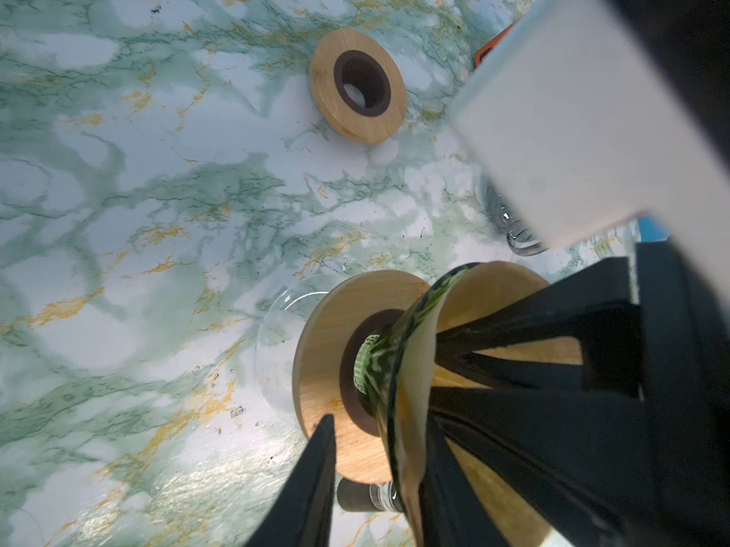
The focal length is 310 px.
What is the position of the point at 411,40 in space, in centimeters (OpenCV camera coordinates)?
(5.5, -25.8, 34.5)

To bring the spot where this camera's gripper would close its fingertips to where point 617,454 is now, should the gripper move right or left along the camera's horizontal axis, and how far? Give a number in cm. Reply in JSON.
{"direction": "right", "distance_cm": 4.8}

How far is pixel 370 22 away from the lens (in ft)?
1.048

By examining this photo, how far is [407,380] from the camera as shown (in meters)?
0.087

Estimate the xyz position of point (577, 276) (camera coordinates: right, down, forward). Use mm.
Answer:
(70, 1, 99)

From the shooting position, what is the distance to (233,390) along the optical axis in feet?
0.791

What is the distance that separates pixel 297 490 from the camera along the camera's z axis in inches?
2.68

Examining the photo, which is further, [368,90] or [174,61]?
[368,90]

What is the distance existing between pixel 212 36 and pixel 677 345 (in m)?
0.332

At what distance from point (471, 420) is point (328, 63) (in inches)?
11.12

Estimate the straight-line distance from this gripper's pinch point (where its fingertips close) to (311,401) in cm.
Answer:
5.5

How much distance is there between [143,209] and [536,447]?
0.259 meters

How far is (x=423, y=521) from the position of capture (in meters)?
0.077

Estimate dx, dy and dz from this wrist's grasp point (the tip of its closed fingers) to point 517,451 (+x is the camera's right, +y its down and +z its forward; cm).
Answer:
(3.6, -0.2, -1.8)

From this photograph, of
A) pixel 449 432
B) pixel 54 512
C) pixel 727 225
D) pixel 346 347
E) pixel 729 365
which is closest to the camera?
pixel 727 225

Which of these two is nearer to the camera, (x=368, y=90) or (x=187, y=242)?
(x=187, y=242)

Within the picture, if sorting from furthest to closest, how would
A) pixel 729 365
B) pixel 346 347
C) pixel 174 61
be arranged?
1. pixel 174 61
2. pixel 346 347
3. pixel 729 365

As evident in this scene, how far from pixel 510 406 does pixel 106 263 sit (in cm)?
24.9

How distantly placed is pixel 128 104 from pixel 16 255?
114 millimetres

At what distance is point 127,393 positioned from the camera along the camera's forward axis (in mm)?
212

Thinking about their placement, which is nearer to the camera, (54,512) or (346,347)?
(346,347)

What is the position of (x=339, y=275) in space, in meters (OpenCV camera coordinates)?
(-0.022, 0.000, 0.286)

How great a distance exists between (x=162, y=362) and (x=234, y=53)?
23.7 centimetres

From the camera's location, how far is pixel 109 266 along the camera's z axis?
0.691ft

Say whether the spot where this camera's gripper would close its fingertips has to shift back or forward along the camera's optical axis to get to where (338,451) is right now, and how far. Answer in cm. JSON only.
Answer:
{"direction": "forward", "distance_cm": 5.1}

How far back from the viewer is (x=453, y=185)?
0.360m

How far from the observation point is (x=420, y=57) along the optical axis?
0.350m
